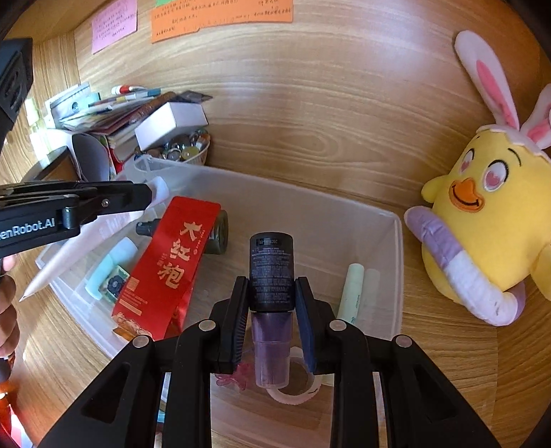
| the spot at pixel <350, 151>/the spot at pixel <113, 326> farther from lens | The spot at pixel <350, 151> |
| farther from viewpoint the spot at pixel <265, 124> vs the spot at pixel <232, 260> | The spot at pixel <265, 124> |
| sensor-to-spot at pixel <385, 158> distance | 235 millimeters |
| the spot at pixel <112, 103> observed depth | 194 millimeters |
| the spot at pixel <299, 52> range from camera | 183 millimeters |
